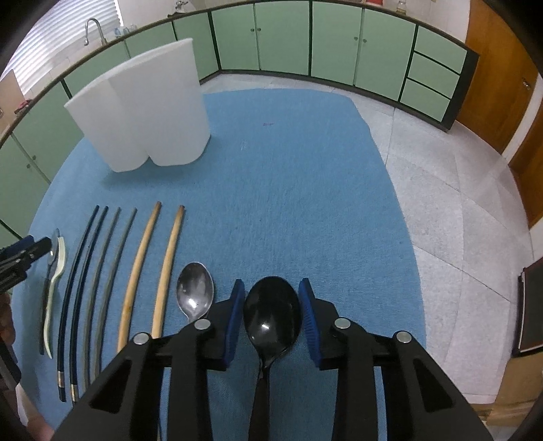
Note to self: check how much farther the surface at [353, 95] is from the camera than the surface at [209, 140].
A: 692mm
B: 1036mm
B
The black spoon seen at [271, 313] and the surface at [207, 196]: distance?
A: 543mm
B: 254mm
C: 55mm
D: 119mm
D
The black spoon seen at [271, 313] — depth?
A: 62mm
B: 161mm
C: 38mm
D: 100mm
D
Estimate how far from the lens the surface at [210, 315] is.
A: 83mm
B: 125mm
A
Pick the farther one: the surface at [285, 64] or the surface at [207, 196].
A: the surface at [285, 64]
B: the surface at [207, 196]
A
